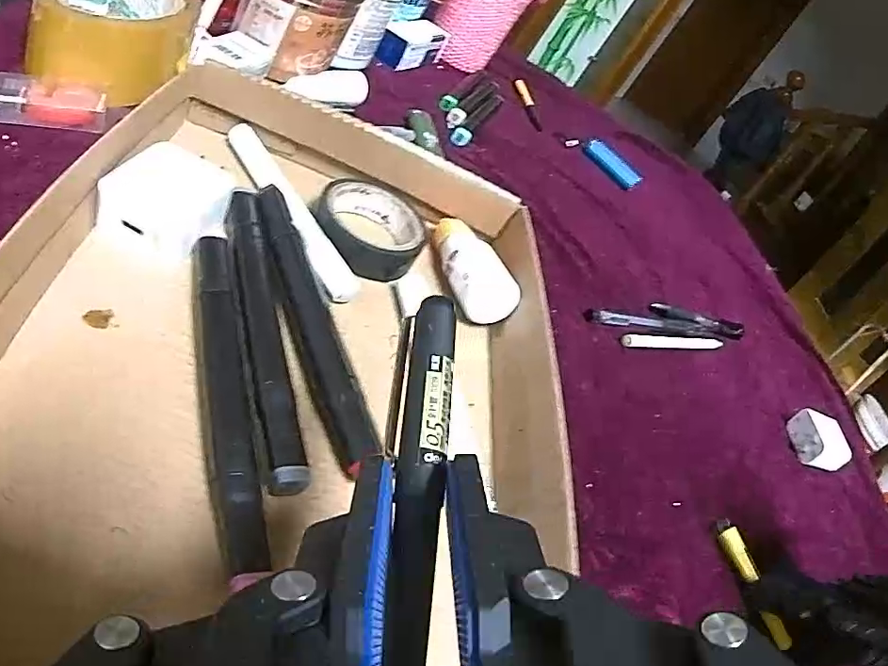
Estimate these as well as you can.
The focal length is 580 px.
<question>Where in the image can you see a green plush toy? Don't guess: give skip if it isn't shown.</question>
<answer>skip</answer>
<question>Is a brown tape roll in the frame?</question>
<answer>Yep</answer>
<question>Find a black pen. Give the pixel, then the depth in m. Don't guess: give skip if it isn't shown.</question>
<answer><424, 402>, 0.134 metres</answer>
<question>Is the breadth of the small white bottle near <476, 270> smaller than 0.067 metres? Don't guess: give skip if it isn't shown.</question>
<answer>Yep</answer>
